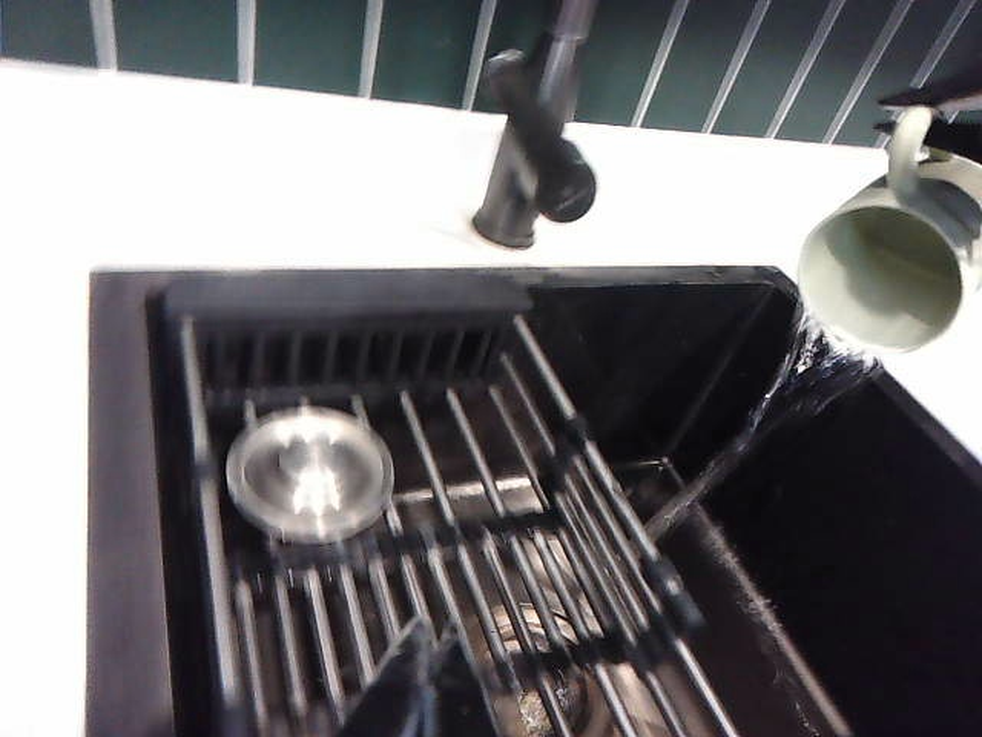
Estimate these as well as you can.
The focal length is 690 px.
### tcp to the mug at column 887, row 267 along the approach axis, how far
about 32 cm

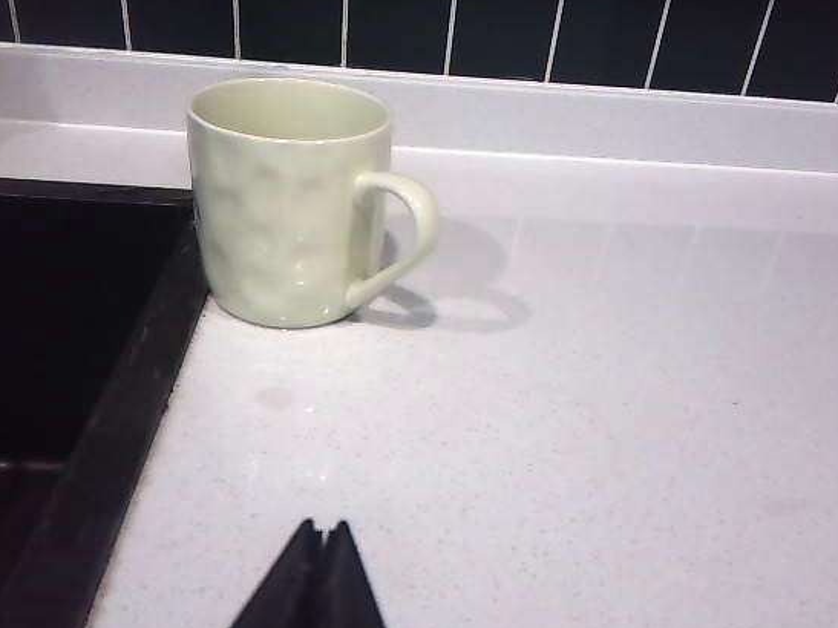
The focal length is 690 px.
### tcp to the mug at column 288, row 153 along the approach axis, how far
about 19 cm

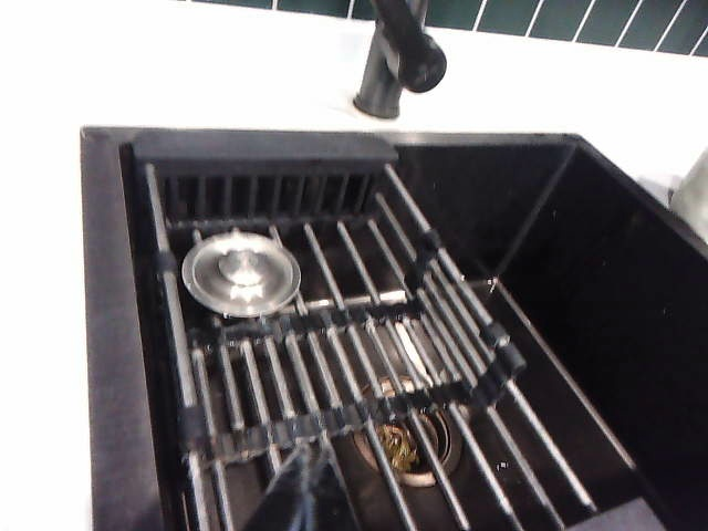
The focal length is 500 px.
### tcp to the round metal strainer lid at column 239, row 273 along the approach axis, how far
about 25 cm

